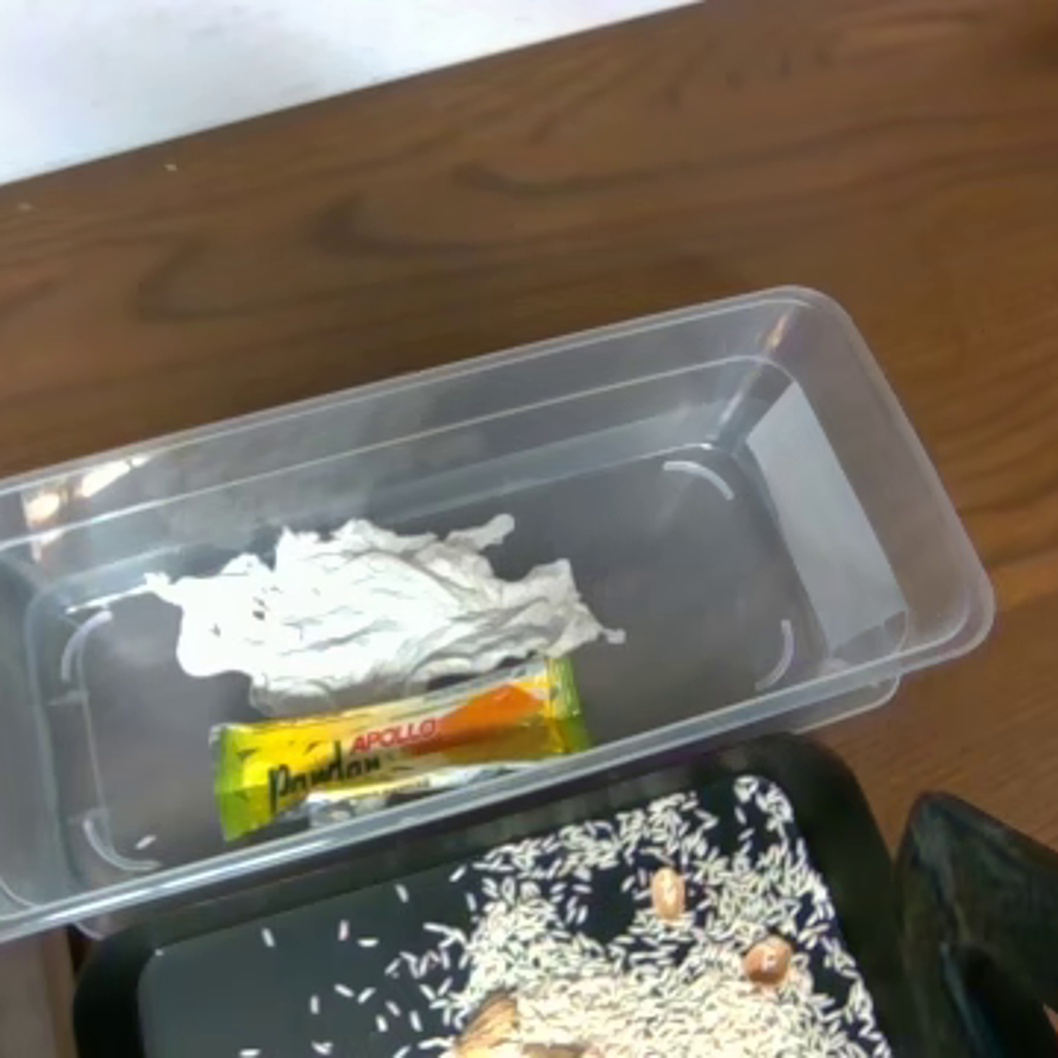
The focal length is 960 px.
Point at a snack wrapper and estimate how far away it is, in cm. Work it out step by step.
Pixel: (430, 739)
Opposite edges: (215, 785), (578, 699)
Size in pixels = sqrt((578 - 215)^2 + (785 - 699)^2) = 373 px
True size ≈ 13.5 cm
Depth = focal length * true size / size in pixels = 960 * 13.5 / 373 = 34.7 cm
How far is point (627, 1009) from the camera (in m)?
0.335
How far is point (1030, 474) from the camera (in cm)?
41.9
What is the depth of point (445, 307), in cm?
44.7
